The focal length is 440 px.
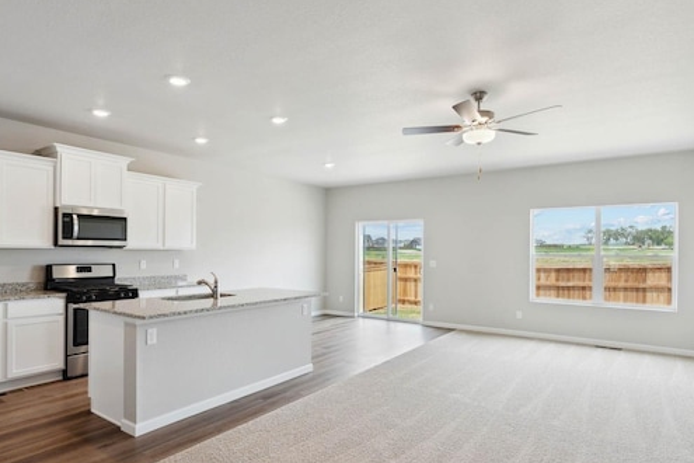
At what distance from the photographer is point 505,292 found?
7187 mm

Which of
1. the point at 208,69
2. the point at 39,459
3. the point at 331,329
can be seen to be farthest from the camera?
the point at 331,329

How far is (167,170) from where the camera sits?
6114 mm

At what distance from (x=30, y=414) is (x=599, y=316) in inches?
274

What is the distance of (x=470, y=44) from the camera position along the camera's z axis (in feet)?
9.71

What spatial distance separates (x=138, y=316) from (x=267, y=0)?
2.18 m

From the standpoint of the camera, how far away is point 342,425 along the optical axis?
10.7 feet

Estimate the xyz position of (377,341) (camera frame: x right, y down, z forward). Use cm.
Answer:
(45, 164, 639)

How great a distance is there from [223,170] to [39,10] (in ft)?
14.7

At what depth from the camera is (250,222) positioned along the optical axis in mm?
7393

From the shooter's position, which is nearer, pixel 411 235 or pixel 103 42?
pixel 103 42

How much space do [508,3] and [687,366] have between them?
199 inches

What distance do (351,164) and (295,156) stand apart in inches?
38.3

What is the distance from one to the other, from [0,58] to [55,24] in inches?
32.3

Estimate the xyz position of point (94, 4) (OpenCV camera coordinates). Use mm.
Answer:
(-1419, -1265, 2457)

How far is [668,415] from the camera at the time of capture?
366cm

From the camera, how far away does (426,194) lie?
26.5 ft

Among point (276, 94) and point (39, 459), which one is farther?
point (276, 94)

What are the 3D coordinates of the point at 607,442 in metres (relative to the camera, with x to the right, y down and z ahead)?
(1.85, 1.51, 3.11)

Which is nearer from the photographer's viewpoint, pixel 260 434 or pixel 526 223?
pixel 260 434

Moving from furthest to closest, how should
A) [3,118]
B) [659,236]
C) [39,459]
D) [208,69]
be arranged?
[659,236] > [3,118] > [208,69] > [39,459]

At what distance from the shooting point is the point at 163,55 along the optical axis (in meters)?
3.08

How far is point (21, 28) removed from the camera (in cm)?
269
